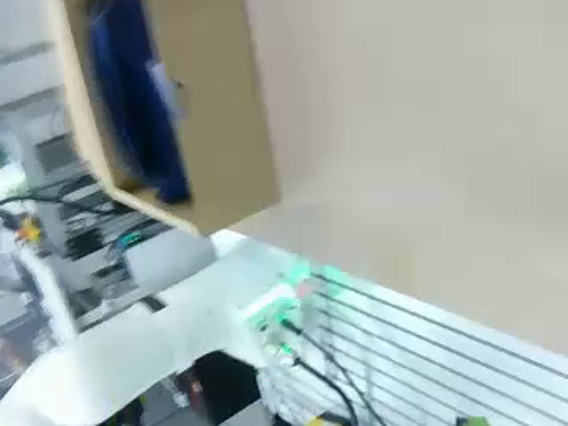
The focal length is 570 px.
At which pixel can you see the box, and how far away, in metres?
(211, 90), 0.439 metres

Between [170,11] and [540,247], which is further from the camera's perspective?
[170,11]

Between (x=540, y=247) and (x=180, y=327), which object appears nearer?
(x=540, y=247)

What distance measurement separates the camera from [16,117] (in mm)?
2009

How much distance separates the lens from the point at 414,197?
0.385 m

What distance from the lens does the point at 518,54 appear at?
283 mm

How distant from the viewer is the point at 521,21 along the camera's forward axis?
27.3cm

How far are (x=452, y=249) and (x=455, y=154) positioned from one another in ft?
0.227

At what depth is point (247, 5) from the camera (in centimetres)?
43.7

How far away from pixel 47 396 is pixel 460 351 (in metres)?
0.496

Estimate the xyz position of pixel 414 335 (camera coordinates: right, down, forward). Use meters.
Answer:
(0.157, 0.144, 0.651)

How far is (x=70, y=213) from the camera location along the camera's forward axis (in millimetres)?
2206

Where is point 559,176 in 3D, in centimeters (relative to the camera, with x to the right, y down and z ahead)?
(15.4, -2.4, 29.1)

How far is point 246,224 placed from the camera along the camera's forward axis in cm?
57.7

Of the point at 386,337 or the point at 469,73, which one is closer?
the point at 469,73

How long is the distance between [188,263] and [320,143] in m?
2.220

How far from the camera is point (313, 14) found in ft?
1.276

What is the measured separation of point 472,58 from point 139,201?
0.374m
